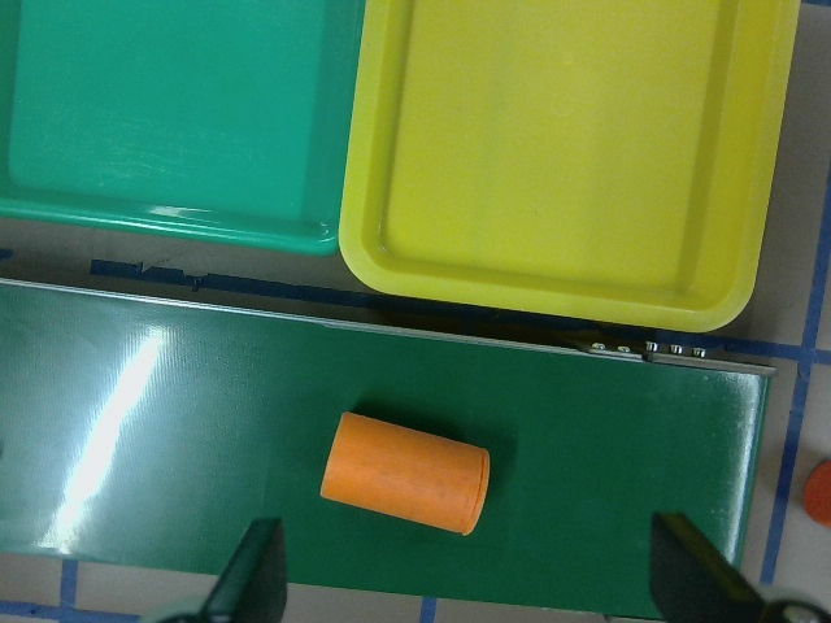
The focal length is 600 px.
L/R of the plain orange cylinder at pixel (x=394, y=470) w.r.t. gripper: left
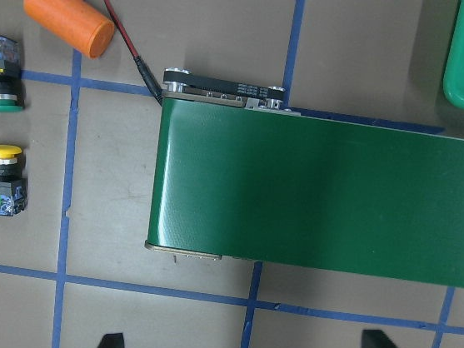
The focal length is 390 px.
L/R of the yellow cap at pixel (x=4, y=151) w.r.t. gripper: left
